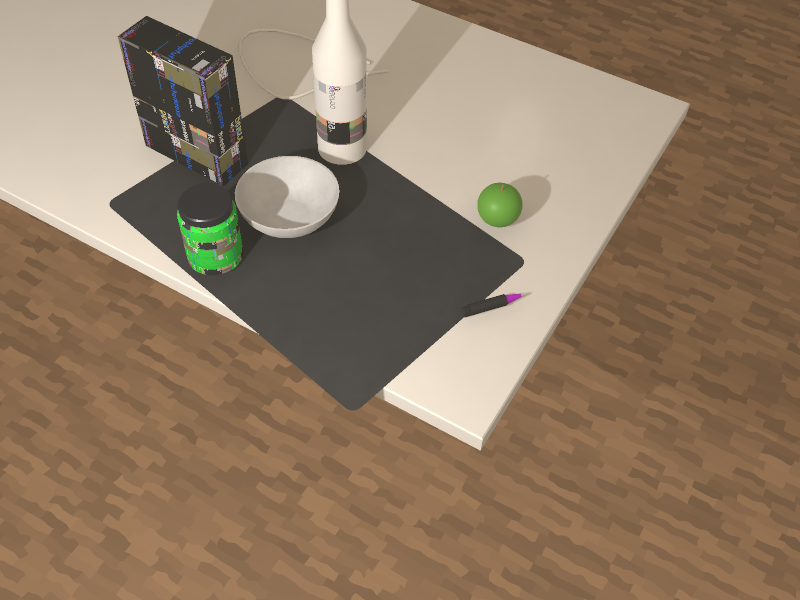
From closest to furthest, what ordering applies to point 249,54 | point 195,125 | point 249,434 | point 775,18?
point 195,125
point 249,54
point 249,434
point 775,18

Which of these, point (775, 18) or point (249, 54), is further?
point (775, 18)

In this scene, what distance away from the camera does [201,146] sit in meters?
1.345

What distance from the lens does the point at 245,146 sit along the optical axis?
1387 millimetres

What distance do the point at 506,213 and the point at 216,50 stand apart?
457mm

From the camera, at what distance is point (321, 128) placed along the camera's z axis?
54.34 inches

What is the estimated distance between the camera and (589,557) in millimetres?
2008

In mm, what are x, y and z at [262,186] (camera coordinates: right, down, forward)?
(-202, -166, 1360)

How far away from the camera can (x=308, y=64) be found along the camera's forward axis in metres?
1.568

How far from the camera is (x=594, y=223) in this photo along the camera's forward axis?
1.358 meters

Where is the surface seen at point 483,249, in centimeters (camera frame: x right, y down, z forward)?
(11.9, -7.2, 132.2)

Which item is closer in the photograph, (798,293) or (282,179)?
(282,179)

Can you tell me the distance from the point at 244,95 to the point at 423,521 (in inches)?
40.50

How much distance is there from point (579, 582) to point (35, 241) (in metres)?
1.664

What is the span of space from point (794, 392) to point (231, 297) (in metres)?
1.594

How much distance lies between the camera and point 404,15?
5.443ft

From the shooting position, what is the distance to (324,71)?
4.226ft
